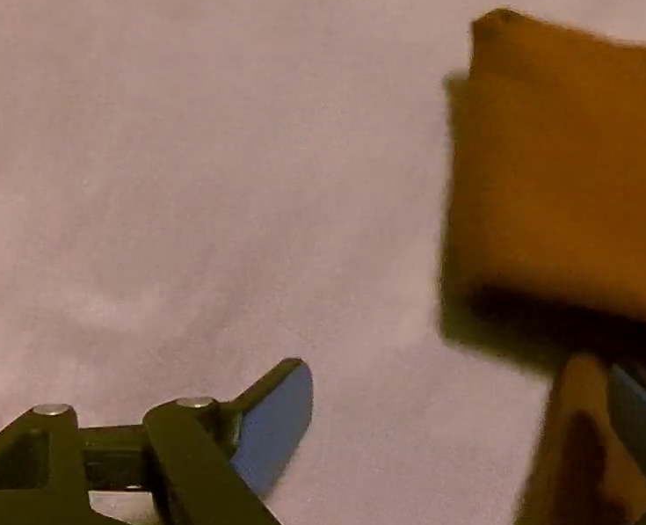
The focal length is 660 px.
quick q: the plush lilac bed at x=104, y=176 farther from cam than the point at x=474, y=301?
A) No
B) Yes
B
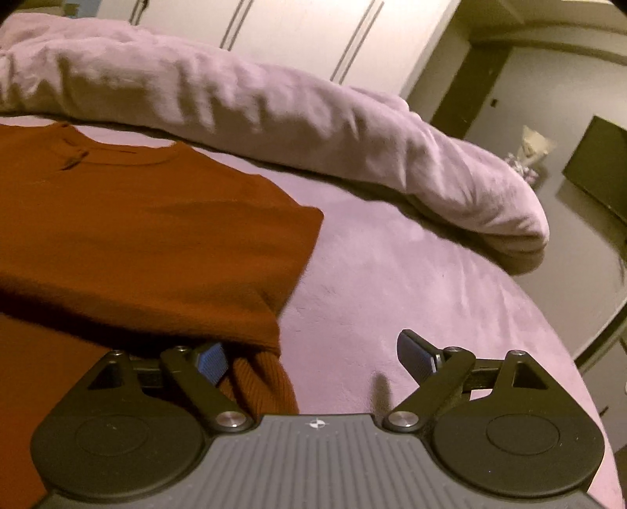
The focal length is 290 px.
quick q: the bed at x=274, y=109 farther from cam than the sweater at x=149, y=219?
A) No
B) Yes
B
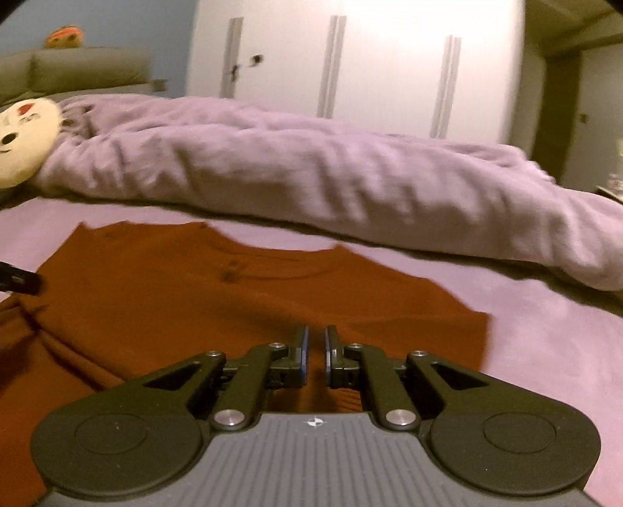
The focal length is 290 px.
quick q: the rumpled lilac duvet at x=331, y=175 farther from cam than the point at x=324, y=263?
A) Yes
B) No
A
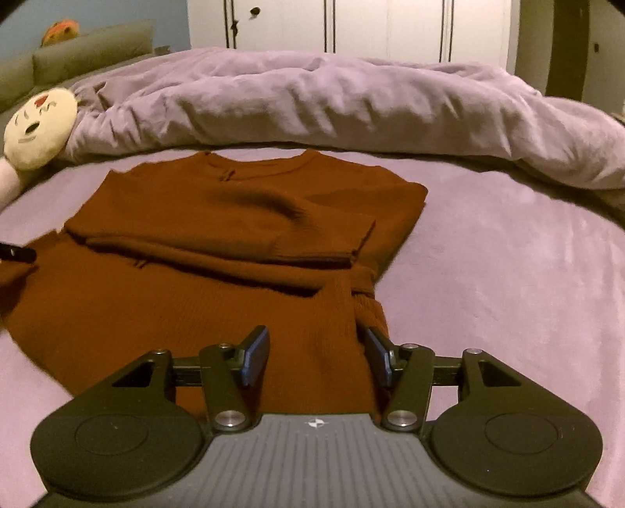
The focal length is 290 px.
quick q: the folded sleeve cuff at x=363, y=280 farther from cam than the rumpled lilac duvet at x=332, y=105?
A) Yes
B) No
B
